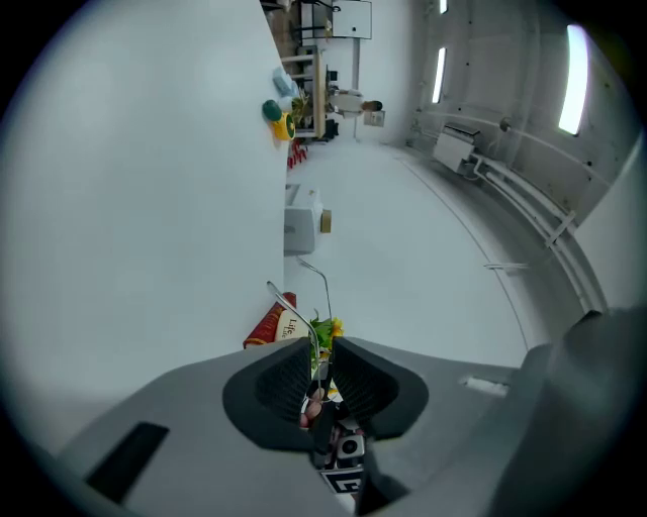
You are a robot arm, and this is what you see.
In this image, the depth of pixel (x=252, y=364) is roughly 64 millimetres.
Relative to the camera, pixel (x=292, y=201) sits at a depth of 720 millimetres.
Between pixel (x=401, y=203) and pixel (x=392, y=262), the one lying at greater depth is pixel (x=401, y=203).
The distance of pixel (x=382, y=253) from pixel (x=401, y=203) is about 782 millimetres.
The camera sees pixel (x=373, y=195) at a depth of 1426 millimetres.
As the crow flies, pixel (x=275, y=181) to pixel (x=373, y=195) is 1262 millimetres.
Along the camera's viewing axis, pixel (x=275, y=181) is 413 millimetres out.
